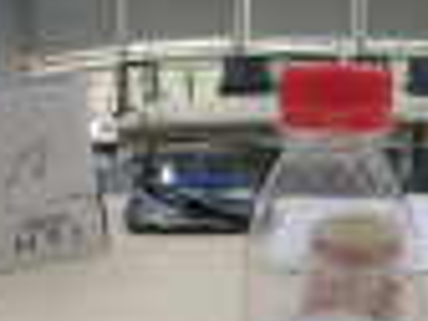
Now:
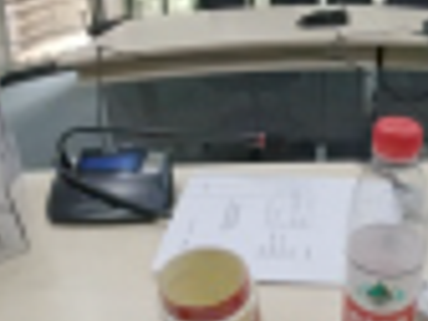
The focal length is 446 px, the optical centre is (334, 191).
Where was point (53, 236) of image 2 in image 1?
[135, 242]
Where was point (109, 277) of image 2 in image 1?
[211, 272]
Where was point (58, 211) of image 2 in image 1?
[141, 219]
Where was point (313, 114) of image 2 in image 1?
hidden
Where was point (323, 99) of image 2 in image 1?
hidden
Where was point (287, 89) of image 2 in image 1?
hidden
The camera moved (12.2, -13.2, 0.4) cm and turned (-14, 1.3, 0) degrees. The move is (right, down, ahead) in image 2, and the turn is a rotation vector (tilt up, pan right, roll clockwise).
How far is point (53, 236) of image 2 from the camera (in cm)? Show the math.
Match in image 1: (135, 242)
Lens distortion: too large to triangulate
Estimated depth ≈ 53.7 cm
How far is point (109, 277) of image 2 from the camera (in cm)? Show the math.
Match in image 1: (211, 272)
Lens distortion: too large to triangulate
Estimated depth ≈ 47.9 cm
